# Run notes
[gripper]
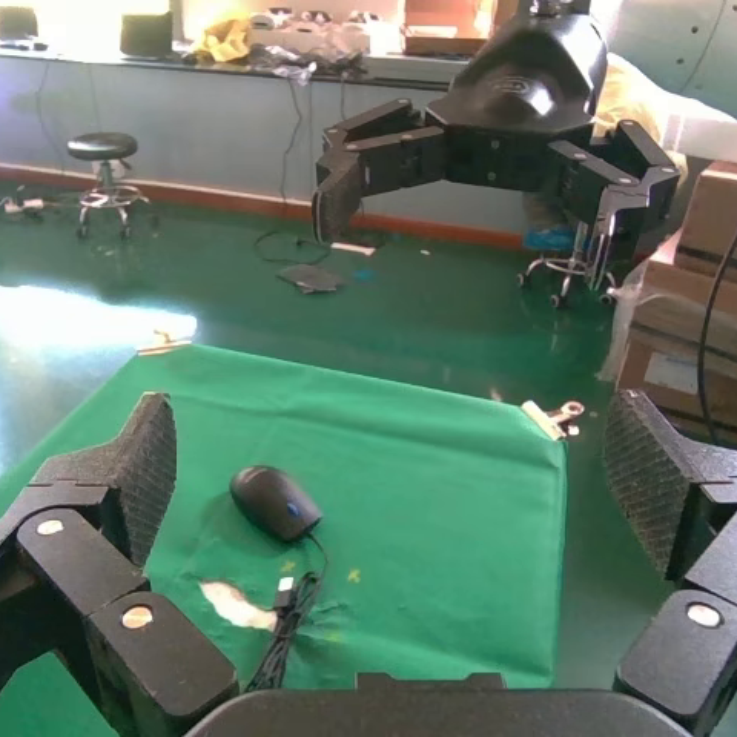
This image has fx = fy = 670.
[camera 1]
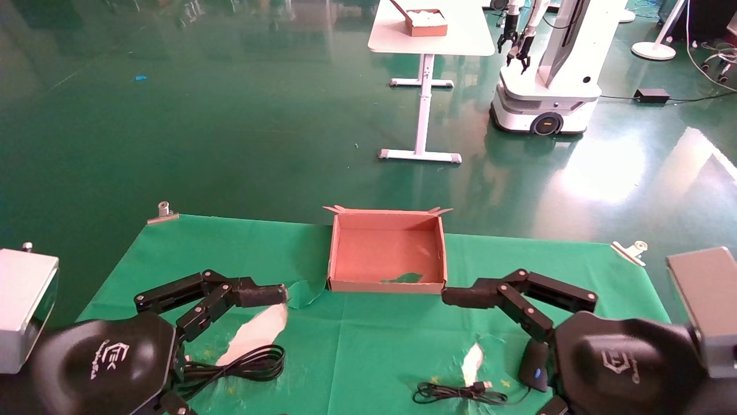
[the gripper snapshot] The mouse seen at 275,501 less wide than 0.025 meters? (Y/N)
N.
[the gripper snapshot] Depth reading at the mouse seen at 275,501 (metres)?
0.66 meters.
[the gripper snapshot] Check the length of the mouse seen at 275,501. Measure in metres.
0.09 meters.
